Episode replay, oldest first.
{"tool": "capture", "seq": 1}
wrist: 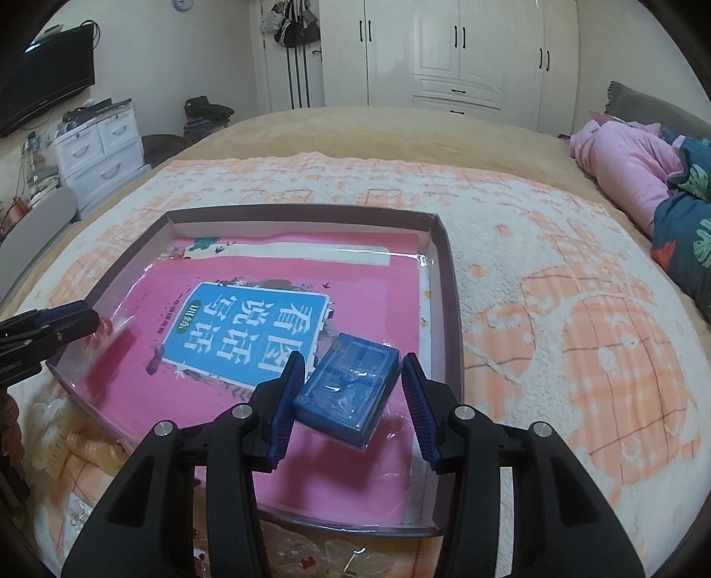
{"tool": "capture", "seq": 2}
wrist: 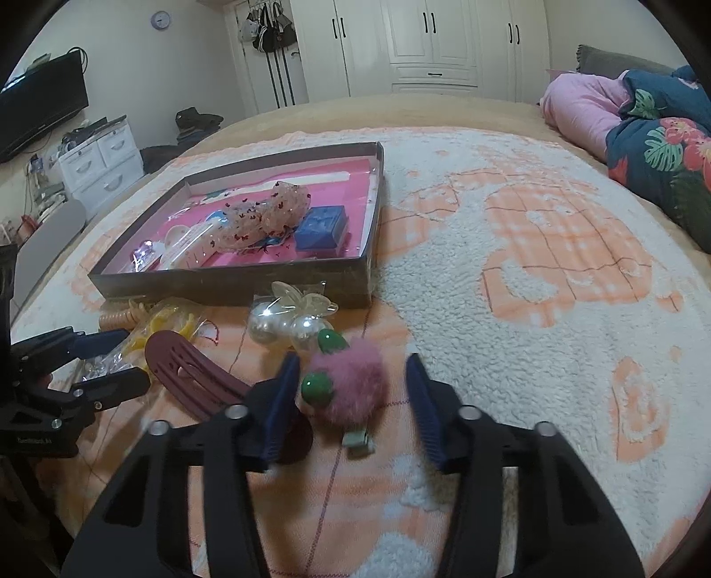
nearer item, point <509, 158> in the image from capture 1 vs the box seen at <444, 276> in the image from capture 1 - the box seen at <444, 276> in the image from capture 1
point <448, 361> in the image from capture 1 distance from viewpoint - 5.4 in
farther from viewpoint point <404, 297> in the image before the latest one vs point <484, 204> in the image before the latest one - point <484, 204> in the image before the latest one
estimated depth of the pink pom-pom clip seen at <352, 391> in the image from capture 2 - 3.9 in
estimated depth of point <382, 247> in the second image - 8.0 in
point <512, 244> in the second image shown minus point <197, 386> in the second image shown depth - 2.3 in
